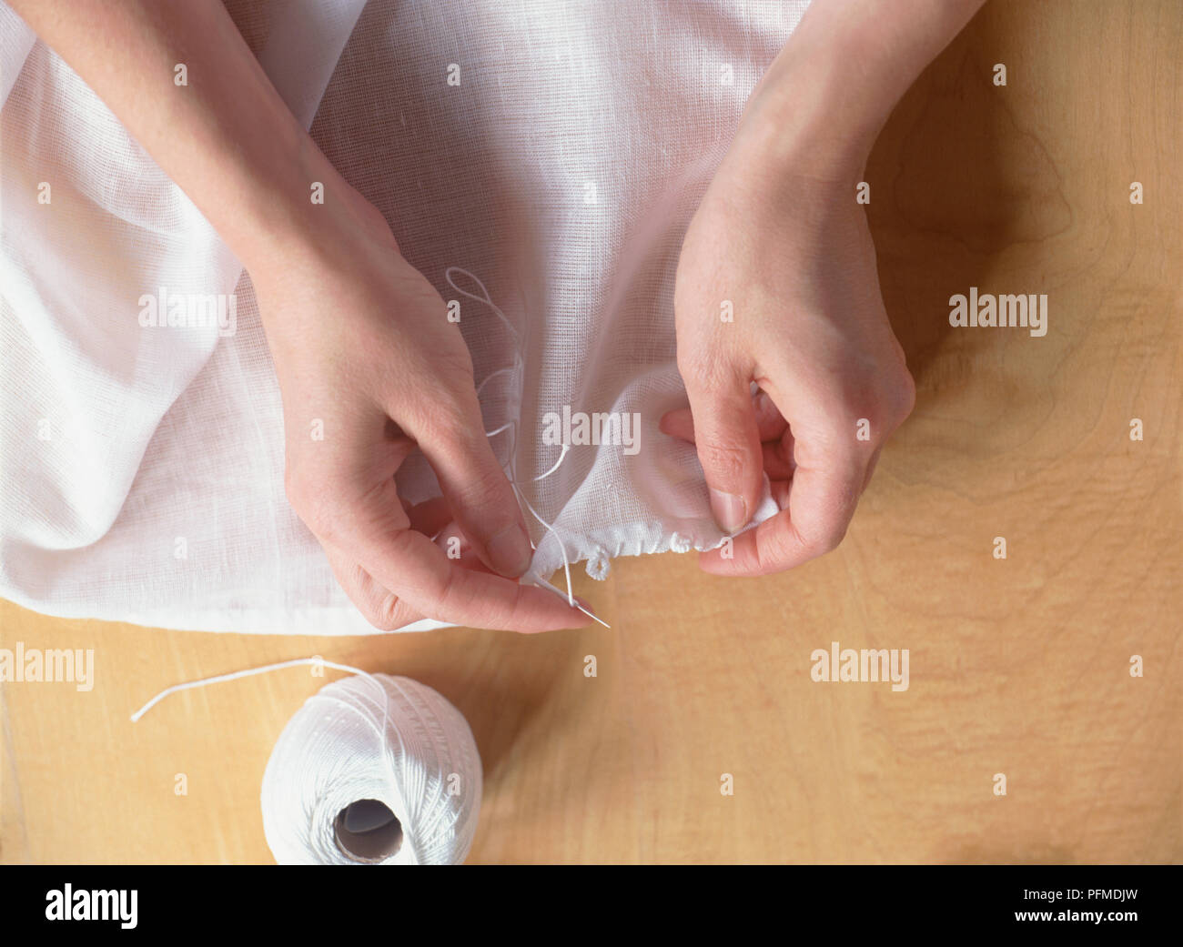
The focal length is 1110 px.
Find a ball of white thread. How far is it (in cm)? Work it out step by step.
Pixel: (373, 771)
Edge pixels: (261, 790), (480, 761)
Size in the image = √((480 - 261)² + (790 - 761)²) = 221 px
Real size ≈ 6.7 cm
Distance from the camera = focal length · real size / size in the image = 1110 · 6.7 / 221 = 33.7 cm
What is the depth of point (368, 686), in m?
0.360
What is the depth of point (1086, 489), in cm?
36.6
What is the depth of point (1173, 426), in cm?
36.3
